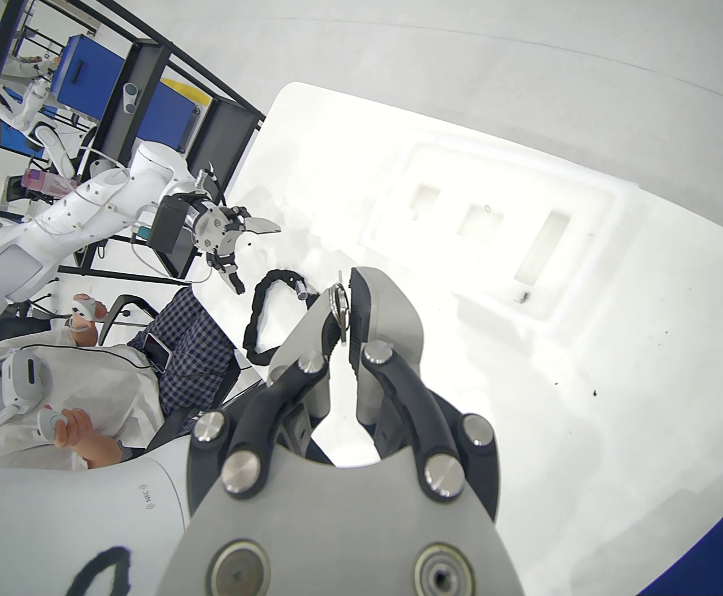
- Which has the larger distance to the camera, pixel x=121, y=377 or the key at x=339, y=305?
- Pixel x=121, y=377.
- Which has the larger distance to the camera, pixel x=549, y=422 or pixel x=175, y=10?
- Pixel x=175, y=10.
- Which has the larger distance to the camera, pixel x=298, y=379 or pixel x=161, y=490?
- Pixel x=161, y=490.
